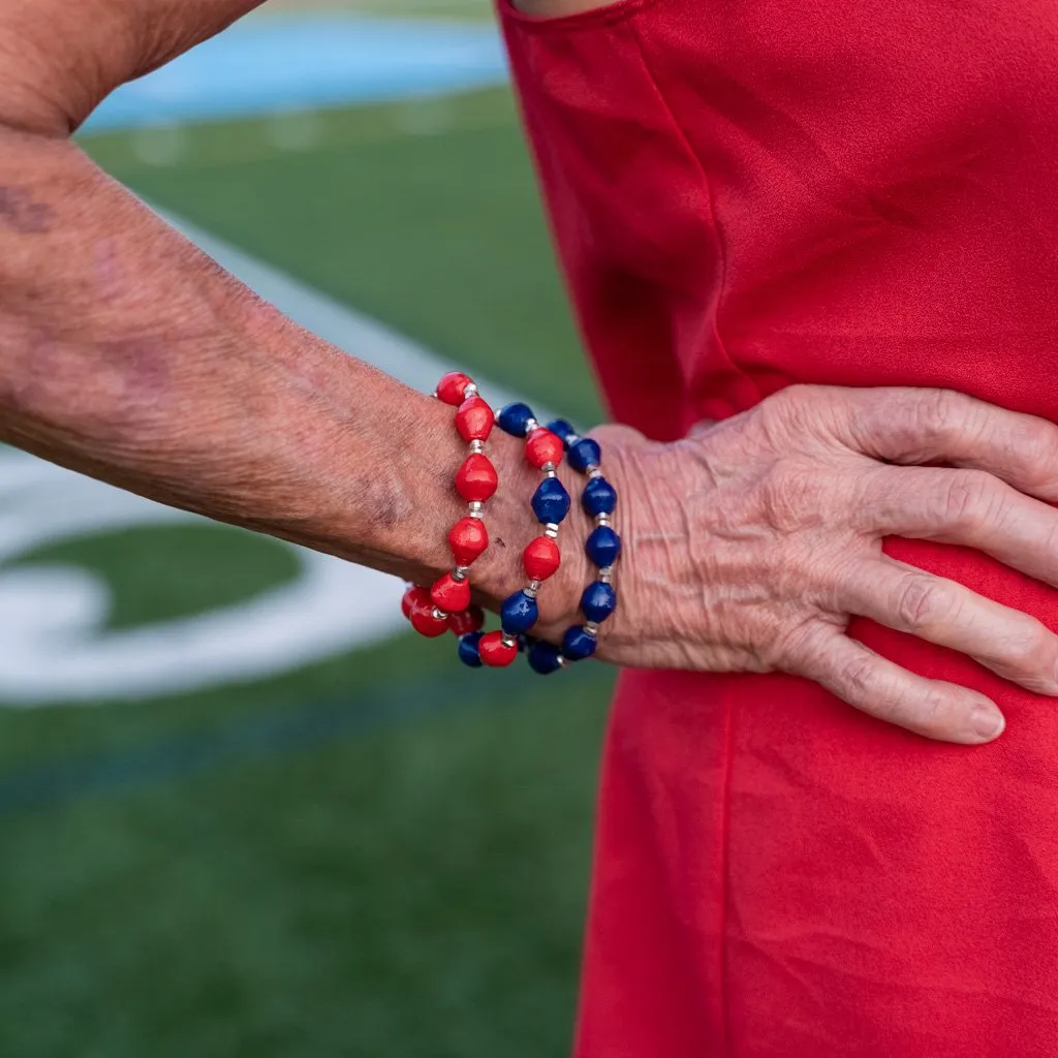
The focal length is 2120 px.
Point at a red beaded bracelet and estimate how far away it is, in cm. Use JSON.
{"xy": [469, 528], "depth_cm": 52.1}
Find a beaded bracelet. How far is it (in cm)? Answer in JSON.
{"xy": [537, 547], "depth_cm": 52.9}
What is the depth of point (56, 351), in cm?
47.1
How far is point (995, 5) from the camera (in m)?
0.474
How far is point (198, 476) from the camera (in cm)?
49.5
